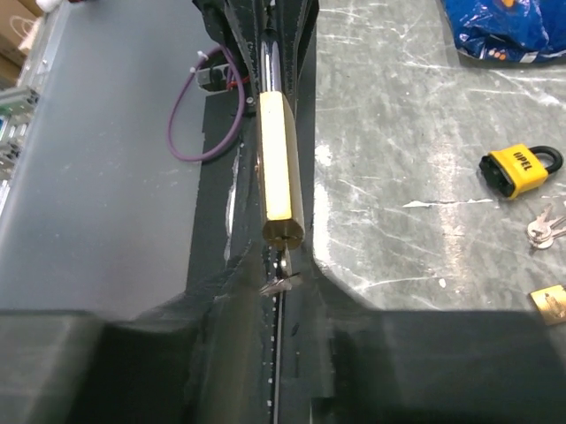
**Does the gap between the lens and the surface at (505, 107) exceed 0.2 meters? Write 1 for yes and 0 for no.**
1

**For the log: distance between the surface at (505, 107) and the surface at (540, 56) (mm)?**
66 millimeters

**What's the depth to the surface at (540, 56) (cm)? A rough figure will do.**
38 centimeters

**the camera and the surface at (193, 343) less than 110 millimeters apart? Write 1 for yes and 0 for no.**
1

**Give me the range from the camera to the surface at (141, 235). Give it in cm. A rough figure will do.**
47 centimeters

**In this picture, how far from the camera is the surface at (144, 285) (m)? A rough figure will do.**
0.44 meters

